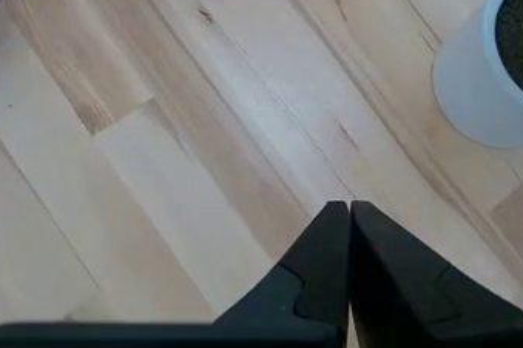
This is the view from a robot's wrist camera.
### left or right to line up w/ the white pot at (491, 111)? Tell me briefly.
Right!

### How far past the fingertips, in the pointing direction, is the white pot at (491, 111)? Tell me briefly.
The white pot at (491, 111): 18.9 cm.

